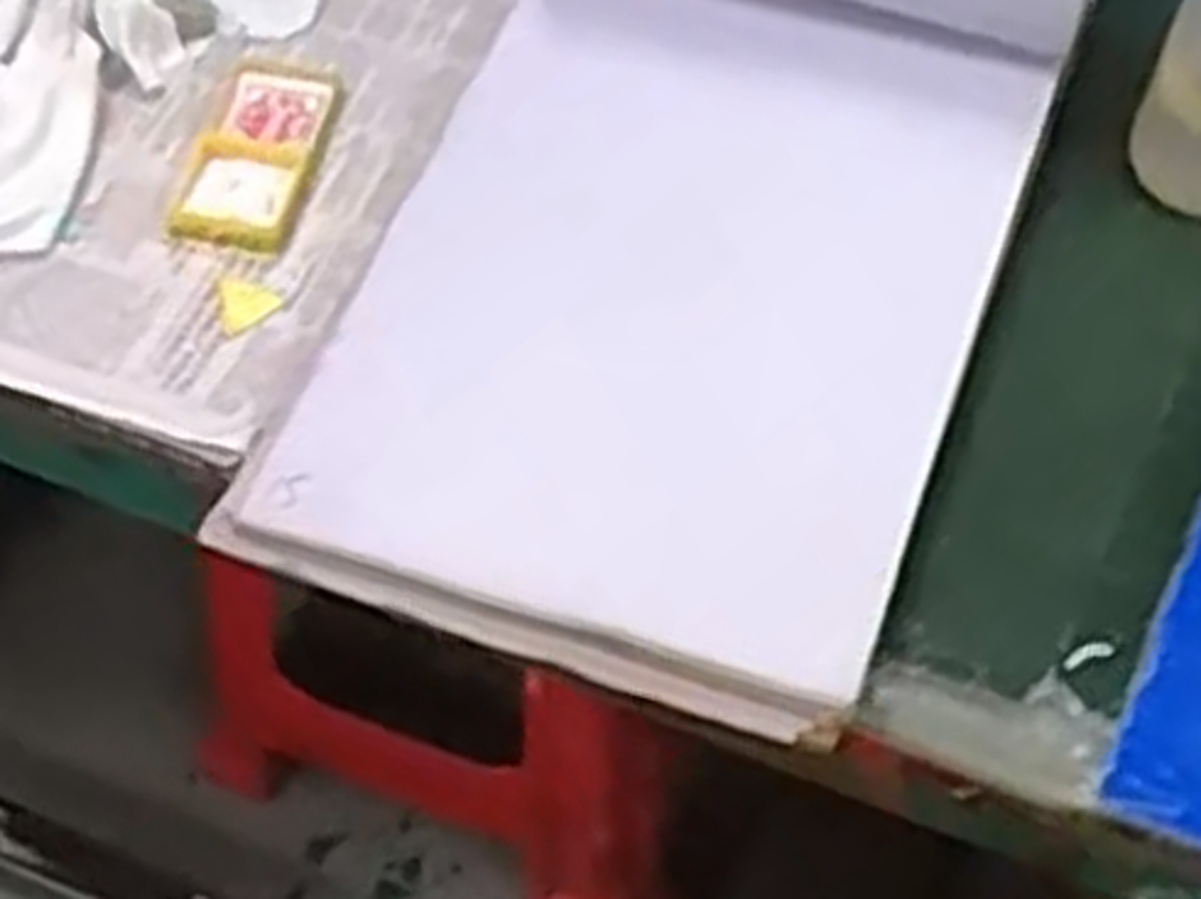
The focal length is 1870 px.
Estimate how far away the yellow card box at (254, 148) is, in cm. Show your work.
Edges: (293, 67), (220, 247)
Actual size ≈ 9.5 cm
Size in the image = √((293 - 220)² + (247 - 67)²) = 194 px
Distance = focal length · actual size / size in the image = 1870 · 9.5 / 194 = 91.6 cm
